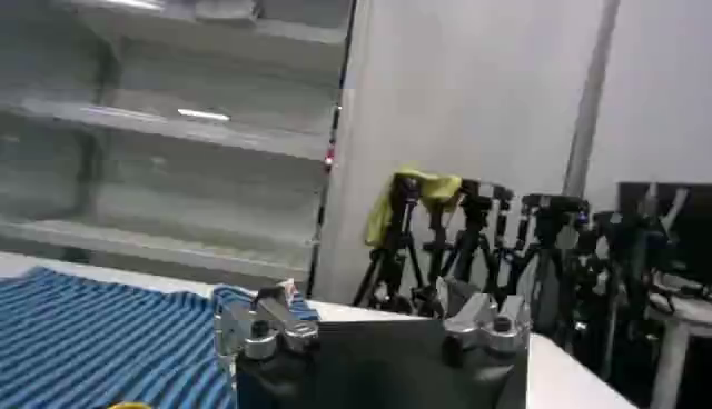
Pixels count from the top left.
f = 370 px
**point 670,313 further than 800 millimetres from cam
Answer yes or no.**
Yes

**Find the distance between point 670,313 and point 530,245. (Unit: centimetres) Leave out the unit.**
43.7

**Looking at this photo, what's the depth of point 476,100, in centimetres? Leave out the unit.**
164.9

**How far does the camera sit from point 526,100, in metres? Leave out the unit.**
1.657

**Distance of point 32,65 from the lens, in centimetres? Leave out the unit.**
109.9

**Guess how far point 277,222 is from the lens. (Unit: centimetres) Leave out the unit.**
144.1

